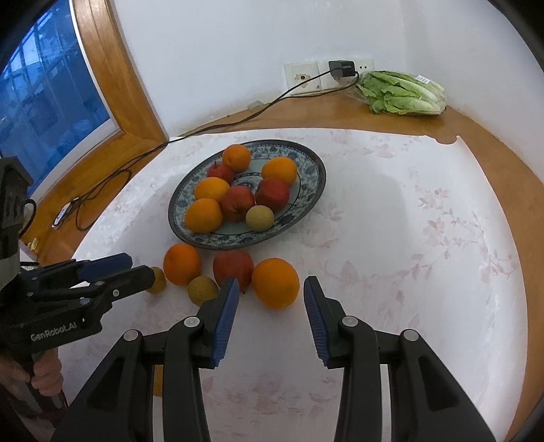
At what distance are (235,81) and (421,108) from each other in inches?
16.24

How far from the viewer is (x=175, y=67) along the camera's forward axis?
1.089 ft

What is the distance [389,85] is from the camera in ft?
1.002

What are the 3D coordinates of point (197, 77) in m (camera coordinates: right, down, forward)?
(-0.173, -0.347, 0.369)

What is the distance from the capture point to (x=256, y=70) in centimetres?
39.6

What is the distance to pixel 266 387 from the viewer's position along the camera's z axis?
0.352 ft

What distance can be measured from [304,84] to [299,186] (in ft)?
1.284

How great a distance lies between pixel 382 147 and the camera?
24.0cm

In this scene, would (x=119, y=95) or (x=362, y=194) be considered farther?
(x=119, y=95)

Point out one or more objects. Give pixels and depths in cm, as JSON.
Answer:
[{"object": "red apple", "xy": [233, 267], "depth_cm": 14.1}, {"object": "blue patterned plate", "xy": [313, 184], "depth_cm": 20.2}]

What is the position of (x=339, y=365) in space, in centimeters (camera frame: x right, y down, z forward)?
(2.6, 5.2, 6.4)

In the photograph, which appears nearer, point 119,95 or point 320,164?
point 320,164

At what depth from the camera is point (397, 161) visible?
217 millimetres

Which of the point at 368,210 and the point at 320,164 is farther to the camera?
the point at 320,164

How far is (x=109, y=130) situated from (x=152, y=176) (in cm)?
35.4

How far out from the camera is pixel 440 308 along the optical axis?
107 mm

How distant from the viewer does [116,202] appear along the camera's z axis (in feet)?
1.003

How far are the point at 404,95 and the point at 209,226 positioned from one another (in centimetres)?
42.3
